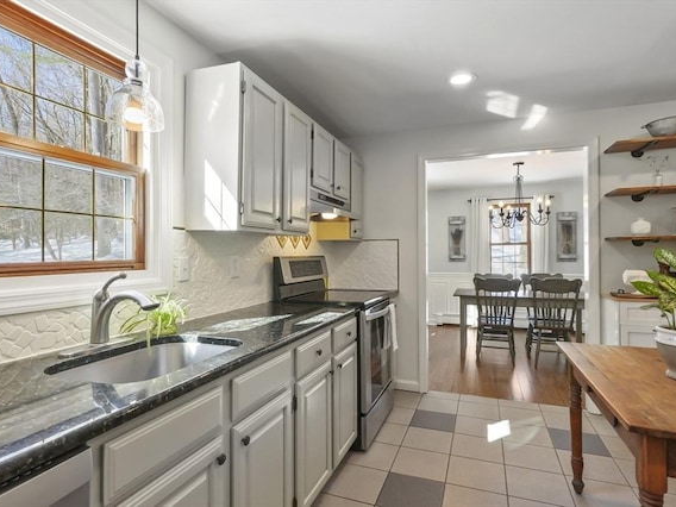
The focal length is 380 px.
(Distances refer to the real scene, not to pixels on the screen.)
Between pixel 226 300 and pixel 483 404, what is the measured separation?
2294 millimetres

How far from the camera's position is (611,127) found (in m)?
2.89

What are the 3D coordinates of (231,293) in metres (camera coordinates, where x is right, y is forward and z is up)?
(-0.63, 2.27, -0.24)

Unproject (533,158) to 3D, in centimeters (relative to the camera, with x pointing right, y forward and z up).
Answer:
(241, 463, 116)

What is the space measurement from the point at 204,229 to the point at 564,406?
10.1 ft

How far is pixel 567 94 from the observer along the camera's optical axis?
2663 millimetres

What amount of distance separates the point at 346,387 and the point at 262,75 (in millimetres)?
1993

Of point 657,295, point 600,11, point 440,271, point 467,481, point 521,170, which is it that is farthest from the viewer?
point 440,271

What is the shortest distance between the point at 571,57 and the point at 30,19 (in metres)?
2.58

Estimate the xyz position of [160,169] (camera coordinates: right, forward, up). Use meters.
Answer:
(-0.83, 1.78, 0.39)

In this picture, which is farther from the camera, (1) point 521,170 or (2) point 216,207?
(1) point 521,170

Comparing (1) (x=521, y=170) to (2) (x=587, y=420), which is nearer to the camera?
(2) (x=587, y=420)

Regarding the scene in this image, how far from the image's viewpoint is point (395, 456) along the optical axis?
2.35 m

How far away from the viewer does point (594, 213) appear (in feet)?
9.55

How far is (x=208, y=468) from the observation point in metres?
1.14

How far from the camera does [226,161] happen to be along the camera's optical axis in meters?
1.84

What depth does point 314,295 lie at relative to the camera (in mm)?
2998

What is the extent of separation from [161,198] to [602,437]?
10.2 ft

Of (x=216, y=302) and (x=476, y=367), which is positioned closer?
(x=216, y=302)

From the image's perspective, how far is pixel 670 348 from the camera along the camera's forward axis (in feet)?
4.45

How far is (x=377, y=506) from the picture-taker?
1.89 metres

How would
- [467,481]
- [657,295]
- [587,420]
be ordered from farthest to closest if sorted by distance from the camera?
[587,420] > [467,481] > [657,295]

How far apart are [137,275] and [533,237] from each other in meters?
6.06
